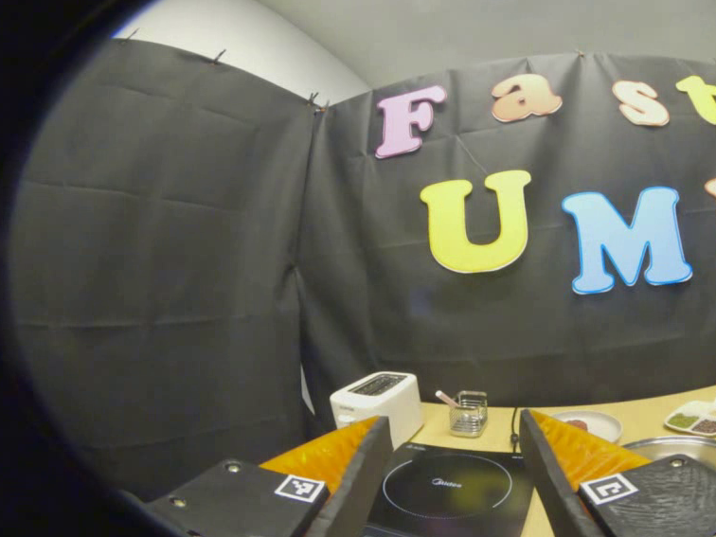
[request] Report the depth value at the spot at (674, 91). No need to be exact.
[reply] 445 mm
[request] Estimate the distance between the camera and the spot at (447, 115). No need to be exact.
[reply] 967 mm
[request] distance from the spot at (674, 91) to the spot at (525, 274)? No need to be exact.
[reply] 1065 mm
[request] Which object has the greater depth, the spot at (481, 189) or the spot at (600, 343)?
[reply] the spot at (481, 189)
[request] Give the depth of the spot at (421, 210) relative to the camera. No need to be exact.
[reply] 945 mm
